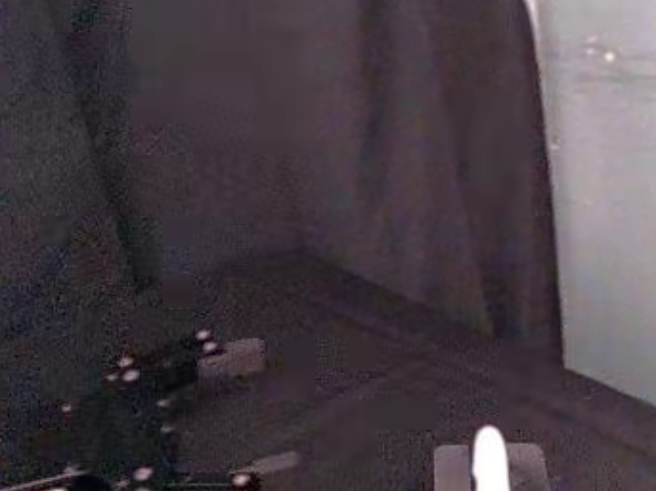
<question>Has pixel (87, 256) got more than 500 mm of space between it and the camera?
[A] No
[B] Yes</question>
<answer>[B]</answer>
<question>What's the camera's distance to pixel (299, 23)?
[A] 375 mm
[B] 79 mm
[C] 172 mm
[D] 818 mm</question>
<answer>[D]</answer>
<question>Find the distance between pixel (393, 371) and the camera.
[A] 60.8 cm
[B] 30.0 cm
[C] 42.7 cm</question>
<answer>[A]</answer>
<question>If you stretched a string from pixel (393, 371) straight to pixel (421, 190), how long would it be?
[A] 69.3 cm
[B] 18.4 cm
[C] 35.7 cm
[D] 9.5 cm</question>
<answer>[C]</answer>
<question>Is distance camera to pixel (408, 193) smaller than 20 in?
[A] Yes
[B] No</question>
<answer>[B]</answer>
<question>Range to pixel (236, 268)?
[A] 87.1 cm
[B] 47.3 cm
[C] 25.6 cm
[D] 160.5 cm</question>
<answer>[A]</answer>
